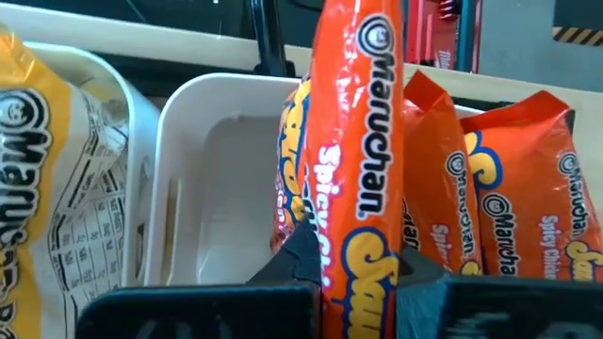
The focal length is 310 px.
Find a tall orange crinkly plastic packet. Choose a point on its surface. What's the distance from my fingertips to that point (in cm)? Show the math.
Where the fingertips would meet: pixel (336, 221), depth ≈ 10.9 cm
Tall orange crinkly plastic packet: pixel (354, 135), depth ≈ 6.1 cm
Forward = object depth − fingertip depth = 6.1 − 10.9 = -4.8 cm
Right of the fingertips ≈ -0.1 cm
Down from the fingertips ≈ -2.5 cm
Distance = √(forward² + right² + down²) = √((-4.8)² + (-0.1)² + (-2.5)²) = 5.4 cm
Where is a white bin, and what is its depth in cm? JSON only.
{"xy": [210, 227], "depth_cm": 25.1}
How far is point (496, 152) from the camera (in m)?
0.147
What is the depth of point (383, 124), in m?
0.061
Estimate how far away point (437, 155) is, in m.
0.121
